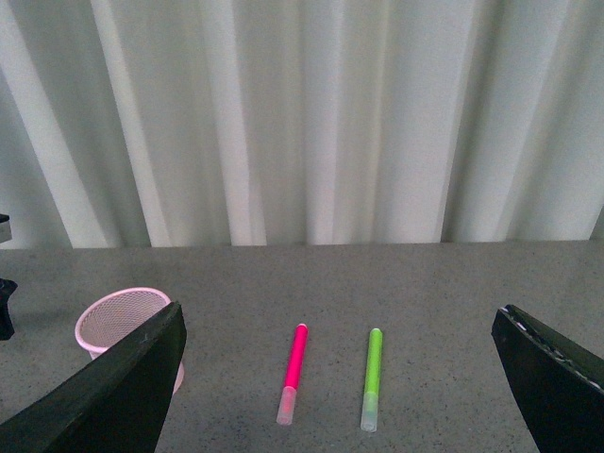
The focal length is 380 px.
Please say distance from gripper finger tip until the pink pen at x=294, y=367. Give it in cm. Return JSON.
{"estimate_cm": 35.1}
